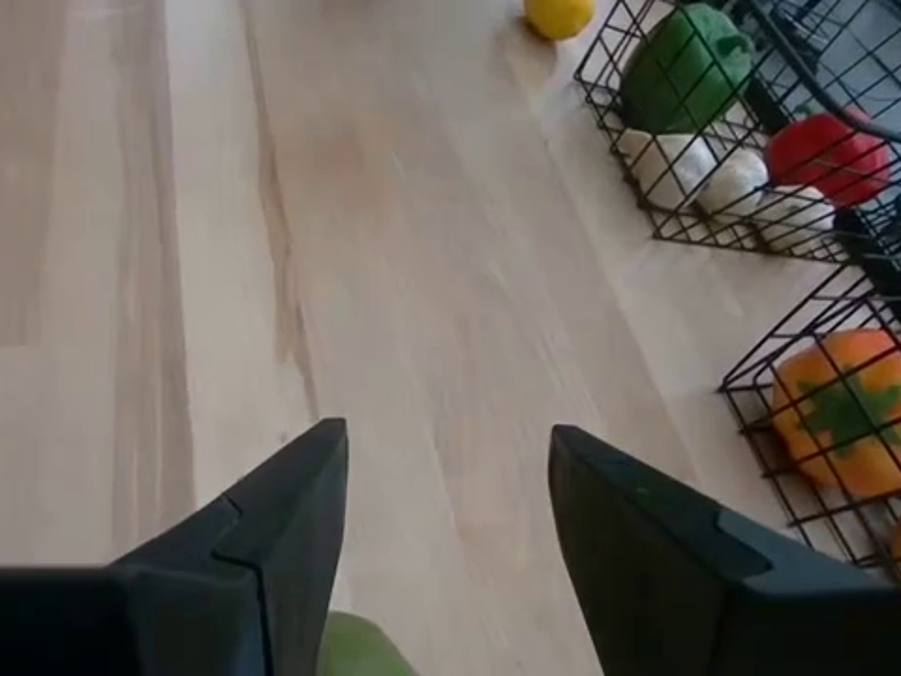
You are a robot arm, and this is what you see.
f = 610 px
If this photo is mirrored horizontally, which side of the whitish bulb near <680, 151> will the green fruit near <350, 648> be on, left or right? right
Stitching this image onto the left end of a panorama, would the whitish bulb sit nearer the stitch line than the far edge? yes
